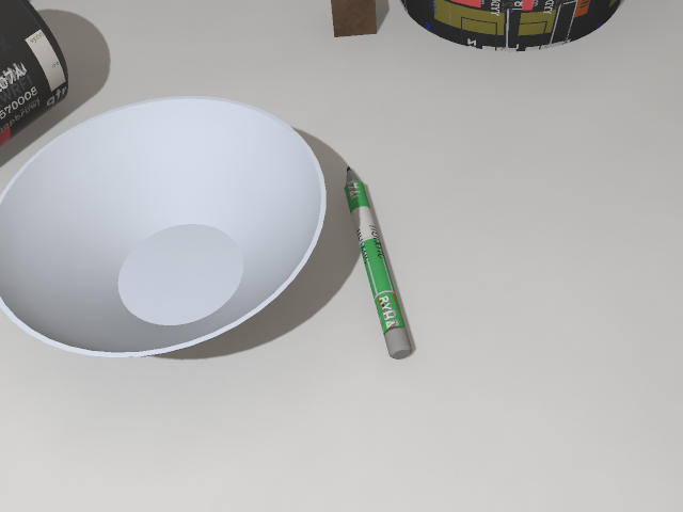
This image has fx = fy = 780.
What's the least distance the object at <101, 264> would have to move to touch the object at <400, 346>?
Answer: around 27 millimeters
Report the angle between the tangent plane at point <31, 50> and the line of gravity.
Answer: around 17 deg
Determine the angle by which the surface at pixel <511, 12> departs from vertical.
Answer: around 4 deg
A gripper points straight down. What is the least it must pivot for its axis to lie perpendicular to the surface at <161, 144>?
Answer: around 48 deg
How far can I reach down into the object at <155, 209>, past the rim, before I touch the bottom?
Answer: around 34 millimeters
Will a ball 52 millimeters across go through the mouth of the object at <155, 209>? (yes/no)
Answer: yes
